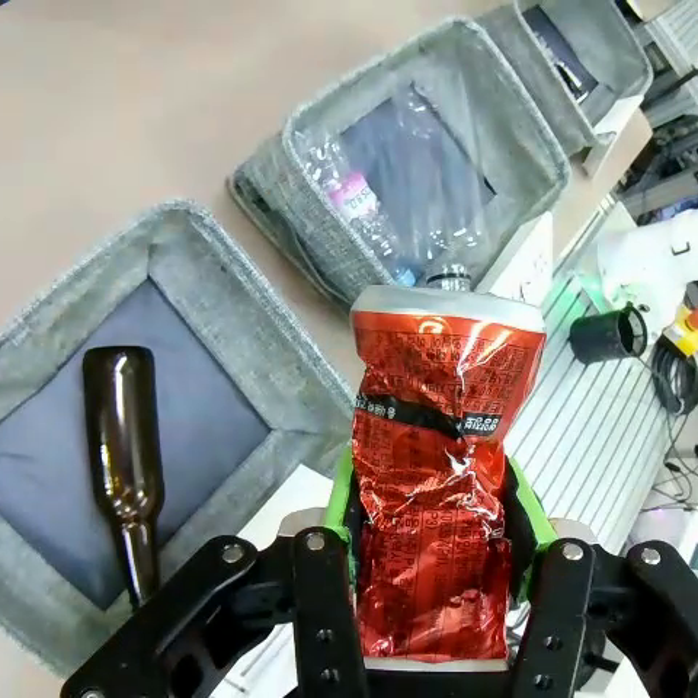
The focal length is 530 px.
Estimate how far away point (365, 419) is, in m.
0.129
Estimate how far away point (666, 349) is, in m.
0.940
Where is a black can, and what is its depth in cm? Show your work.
Location: (614, 335)
Edge pixels: (605, 313), (611, 358)
Size in the image = sqrt((611 - 605)^2 + (358 - 313)^2) = 45 px
Physical size: about 7.1 cm
Depth = focal length * physical size / size in the image = 530 * 7.1 / 45 = 83.6 cm
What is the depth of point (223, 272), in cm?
36.5
